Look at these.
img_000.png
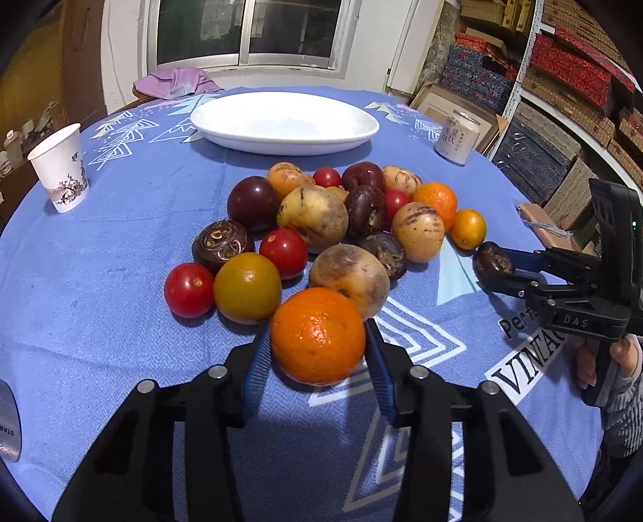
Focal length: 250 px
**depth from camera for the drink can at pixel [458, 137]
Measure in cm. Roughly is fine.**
Approximately 32 cm.

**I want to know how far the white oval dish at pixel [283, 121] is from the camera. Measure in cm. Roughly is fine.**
It's 33 cm away.

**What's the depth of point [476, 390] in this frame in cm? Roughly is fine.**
I'd say 6 cm.

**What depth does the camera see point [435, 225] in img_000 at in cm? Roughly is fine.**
That's 16 cm.

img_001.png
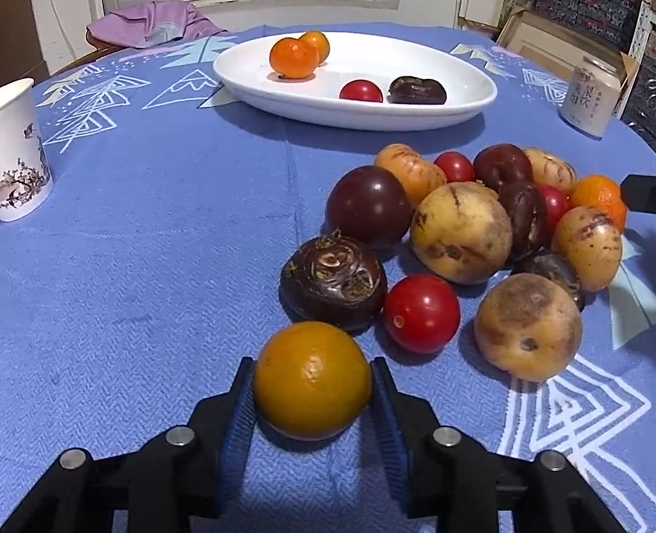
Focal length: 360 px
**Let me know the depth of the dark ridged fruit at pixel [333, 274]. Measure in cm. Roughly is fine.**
Somewhere near 14 cm.

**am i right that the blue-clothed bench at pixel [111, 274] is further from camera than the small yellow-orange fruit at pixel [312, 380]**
Yep

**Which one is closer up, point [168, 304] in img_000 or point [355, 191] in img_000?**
Point [168, 304] in img_000 is closer to the camera.

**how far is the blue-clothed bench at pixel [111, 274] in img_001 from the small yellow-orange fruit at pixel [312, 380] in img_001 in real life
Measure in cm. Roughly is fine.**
Estimated: 12 cm.

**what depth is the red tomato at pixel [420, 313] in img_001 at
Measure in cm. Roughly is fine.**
It's roughly 12 cm from the lens.

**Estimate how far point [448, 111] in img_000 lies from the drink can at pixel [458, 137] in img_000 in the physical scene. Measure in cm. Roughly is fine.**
I get 112 cm.

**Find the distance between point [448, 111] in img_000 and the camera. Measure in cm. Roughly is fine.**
Close to 107 cm.

